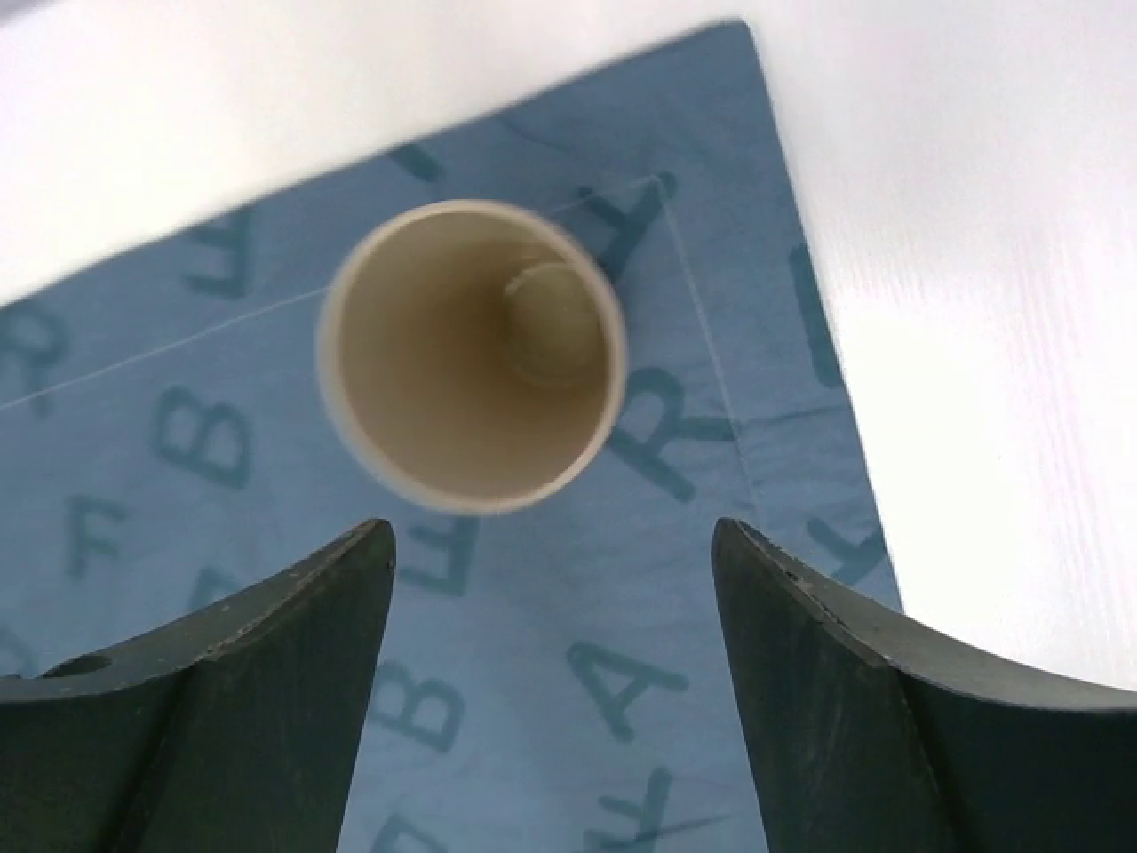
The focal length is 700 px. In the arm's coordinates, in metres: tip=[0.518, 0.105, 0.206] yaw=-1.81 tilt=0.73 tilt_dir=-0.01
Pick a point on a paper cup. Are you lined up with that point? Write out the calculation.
Paper cup: at (471, 356)
Spot straight below the gripper: (636, 413)
Error right in the image ≈ -0.063 m
Error up in the image ≈ 0.028 m
Image right, in the arm's axes = (cos(yaw), sin(yaw)) = (cos(-1.81), sin(-1.81)) = (-0.237, -0.972)
Image up, in the arm's axes = (-sin(yaw), cos(yaw)) = (0.972, -0.237)
Move = error right · image right + error up · image up = -0.063 · (-0.237, -0.972) + 0.028 · (0.972, -0.237) = (0.042, 0.055) m
Goal = tip + move = (0.518, 0.105) + (0.042, 0.055) = (0.560, 0.160) m
Distance to move = √(0.042² + 0.055²) = 0.069 m
Lined up (within 0.02 m)? 0.069 ≥ 0.02, so no
